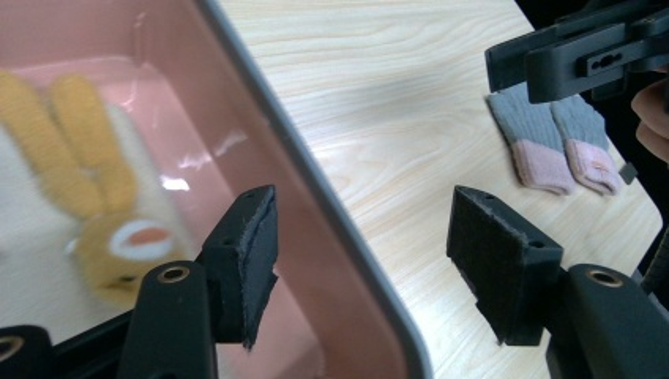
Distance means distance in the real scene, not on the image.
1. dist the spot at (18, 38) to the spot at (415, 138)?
0.282 meters or so.
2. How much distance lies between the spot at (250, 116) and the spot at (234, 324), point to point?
The distance is about 0.117 meters.
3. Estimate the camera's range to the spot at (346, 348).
It's 0.184 meters away.
